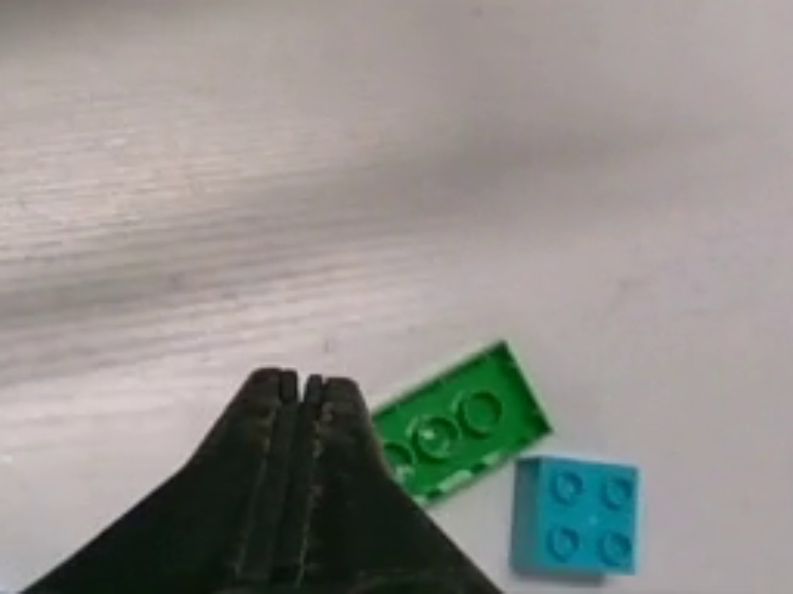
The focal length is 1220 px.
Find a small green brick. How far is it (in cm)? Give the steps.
Location: (450, 431)
Edge pixels: (432, 377), (485, 472)
Apparent size = √((485 - 432)² + (472 - 377)²) = 109 px
Actual size ≈ 3.2 cm
Depth = focal length · actual size / apparent size = 1220 · 3.2 / 109 = 35.8 cm
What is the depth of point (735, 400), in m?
0.393
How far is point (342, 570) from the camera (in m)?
0.085
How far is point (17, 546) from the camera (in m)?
0.326
